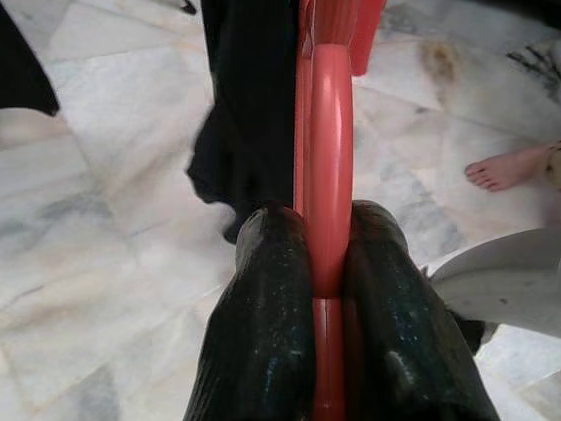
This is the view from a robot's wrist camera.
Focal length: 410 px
Estimate the camera's range to pixel [337, 260]. About 2.9 in.
Looking at this photo, what's the depth of pixel [165, 350]? About 30.9 in.
How far does pixel [191, 245] lie from the point of view of this shot? About 34.2 in.
For this image, determine the depth of pixel [329, 125]. About 3.0 in.
Give me the range from the camera to pixel [217, 324]. About 2.4 in.
